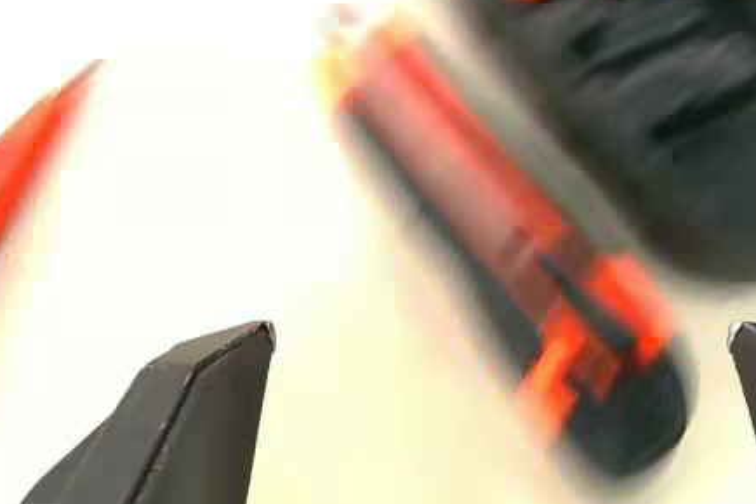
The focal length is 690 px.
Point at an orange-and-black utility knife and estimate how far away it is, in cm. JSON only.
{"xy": [583, 322], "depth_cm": 14.3}
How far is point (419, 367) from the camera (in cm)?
15.5
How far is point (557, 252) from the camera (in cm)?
14.9
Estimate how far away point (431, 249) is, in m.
0.170
